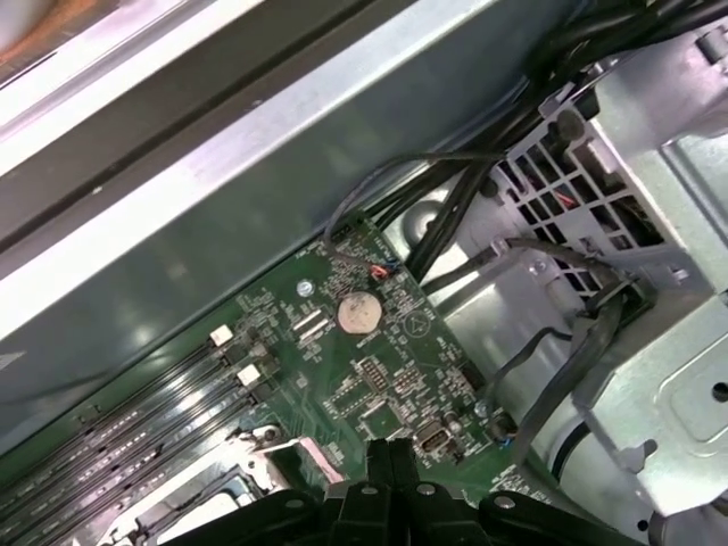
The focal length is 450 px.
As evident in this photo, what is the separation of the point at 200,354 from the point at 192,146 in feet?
0.532

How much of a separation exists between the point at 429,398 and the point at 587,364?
0.086 m

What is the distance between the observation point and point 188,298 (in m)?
0.157

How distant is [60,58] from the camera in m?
0.235

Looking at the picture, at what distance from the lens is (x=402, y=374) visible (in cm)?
21.3

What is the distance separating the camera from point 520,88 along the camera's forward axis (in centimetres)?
20.5

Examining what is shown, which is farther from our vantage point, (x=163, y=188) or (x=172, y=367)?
(x=172, y=367)

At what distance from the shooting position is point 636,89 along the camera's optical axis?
5.42 inches

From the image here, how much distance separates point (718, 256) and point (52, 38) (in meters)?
0.310

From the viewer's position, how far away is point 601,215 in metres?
0.166

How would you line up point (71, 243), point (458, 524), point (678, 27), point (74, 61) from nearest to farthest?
point (71, 243), point (458, 524), point (678, 27), point (74, 61)

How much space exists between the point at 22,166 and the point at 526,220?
0.206 m

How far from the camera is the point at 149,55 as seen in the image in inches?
9.27

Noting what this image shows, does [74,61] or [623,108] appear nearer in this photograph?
[623,108]

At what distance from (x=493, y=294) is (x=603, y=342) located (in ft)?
0.291

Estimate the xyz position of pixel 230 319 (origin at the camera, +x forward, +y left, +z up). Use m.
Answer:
(0.211, 0.062, -0.019)

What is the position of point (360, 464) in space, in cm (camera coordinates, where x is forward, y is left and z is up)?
(21.1, 0.1, -8.7)

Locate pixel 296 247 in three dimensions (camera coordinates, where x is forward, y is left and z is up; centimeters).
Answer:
(20.8, 3.0, 1.5)

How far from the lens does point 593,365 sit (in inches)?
5.57

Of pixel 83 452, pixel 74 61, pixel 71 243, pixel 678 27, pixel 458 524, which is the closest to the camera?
pixel 71 243

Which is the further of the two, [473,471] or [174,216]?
[473,471]

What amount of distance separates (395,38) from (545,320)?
196 mm

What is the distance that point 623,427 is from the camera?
5.18 inches
